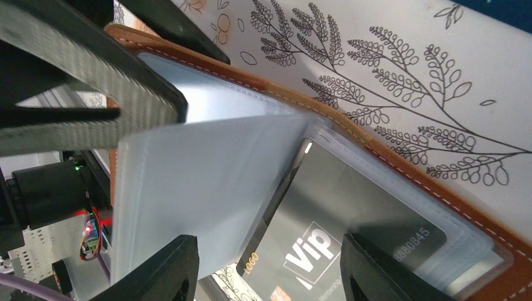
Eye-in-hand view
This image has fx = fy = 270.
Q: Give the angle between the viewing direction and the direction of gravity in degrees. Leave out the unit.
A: 43
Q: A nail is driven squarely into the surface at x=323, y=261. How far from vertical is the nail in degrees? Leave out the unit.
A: 5
